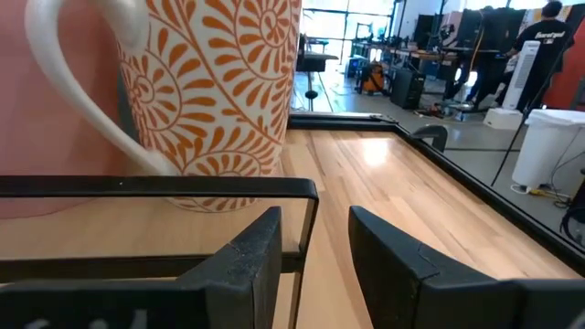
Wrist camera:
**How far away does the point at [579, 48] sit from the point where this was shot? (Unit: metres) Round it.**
3.17m

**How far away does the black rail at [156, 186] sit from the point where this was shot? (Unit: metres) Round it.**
0.10m

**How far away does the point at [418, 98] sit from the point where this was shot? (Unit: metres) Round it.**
4.62m

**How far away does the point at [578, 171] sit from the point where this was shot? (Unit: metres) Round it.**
2.27m

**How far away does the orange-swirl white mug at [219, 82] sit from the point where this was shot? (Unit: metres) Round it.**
0.11m

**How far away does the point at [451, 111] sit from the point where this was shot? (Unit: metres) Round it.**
4.40m

